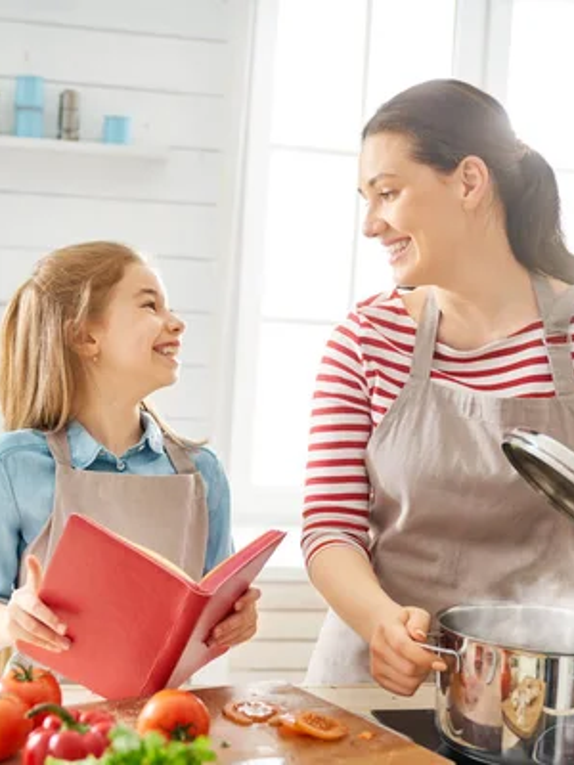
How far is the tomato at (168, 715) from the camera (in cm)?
118.7
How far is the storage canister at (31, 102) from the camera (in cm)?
301.0
